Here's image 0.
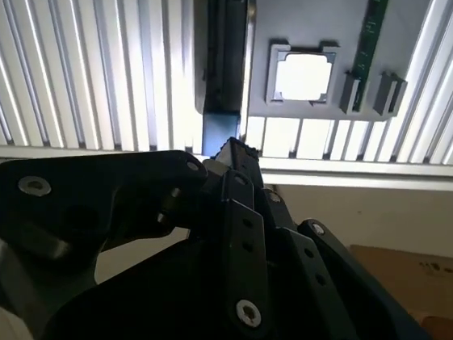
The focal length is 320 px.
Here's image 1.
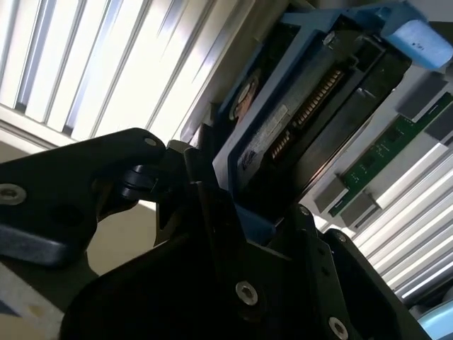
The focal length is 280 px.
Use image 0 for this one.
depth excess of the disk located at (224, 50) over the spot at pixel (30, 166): 8.6 cm
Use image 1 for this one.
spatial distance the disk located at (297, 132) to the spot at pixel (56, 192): 7.8 cm
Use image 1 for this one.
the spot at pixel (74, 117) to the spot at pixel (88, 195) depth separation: 17.5 cm
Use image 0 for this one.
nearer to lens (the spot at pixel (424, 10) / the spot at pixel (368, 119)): The spot at pixel (424, 10)
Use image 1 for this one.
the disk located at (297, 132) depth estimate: 10.1 cm
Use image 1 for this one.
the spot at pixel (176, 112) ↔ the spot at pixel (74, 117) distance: 9.2 cm
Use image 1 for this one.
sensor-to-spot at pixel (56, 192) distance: 6.7 cm
